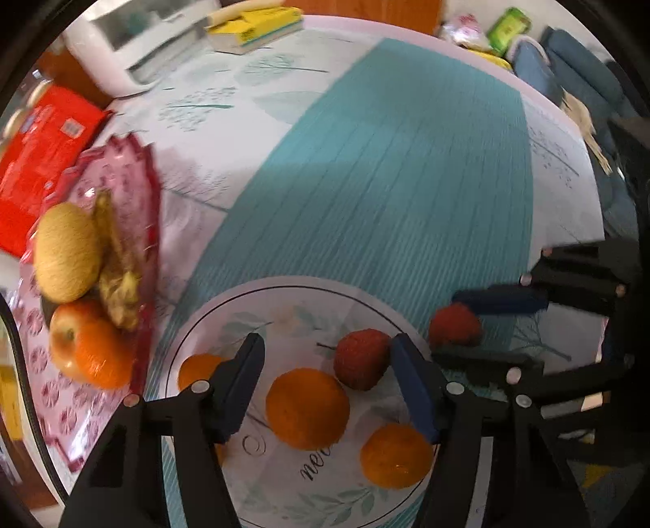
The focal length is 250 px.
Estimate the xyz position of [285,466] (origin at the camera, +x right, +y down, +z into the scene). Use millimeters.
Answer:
(-25, 125, 128)

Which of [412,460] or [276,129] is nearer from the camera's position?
[412,460]

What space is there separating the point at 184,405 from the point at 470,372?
12.1cm

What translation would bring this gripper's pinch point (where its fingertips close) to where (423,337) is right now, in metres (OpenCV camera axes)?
(0.063, 0.004, 0.015)

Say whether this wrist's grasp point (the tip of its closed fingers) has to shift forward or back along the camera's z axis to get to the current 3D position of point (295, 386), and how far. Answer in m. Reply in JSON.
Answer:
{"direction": "back", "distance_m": 0.019}

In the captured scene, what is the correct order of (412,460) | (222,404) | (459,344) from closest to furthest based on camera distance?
(222,404) < (412,460) < (459,344)

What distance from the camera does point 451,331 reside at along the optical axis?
4.61 inches

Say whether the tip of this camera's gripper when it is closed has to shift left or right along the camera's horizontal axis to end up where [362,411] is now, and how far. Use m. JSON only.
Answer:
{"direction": "right", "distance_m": 0.024}

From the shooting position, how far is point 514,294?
0.345 ft

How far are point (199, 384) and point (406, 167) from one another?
195 mm

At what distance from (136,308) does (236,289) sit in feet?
0.23

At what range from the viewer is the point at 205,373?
0.12 m

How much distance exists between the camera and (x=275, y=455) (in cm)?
13.0

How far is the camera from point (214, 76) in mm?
242

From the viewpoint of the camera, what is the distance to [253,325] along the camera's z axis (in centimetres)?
15.4

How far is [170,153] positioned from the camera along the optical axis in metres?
0.20

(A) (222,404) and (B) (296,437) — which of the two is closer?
(A) (222,404)

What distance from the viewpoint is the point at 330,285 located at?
0.16 m

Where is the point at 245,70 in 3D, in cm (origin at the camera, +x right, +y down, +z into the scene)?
(-10.4, -27.3, 23.7)

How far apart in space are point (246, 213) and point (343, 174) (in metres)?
0.08

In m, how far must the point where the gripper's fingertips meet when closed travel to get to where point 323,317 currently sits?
0.02

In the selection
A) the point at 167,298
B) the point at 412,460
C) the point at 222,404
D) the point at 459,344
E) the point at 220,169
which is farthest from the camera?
the point at 220,169

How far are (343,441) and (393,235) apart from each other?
139mm

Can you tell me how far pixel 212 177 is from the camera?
18.8cm

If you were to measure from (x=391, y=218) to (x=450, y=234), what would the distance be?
4.5cm

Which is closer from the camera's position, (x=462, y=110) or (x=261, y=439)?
(x=261, y=439)

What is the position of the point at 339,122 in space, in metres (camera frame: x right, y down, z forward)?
(0.014, -0.137, 0.194)
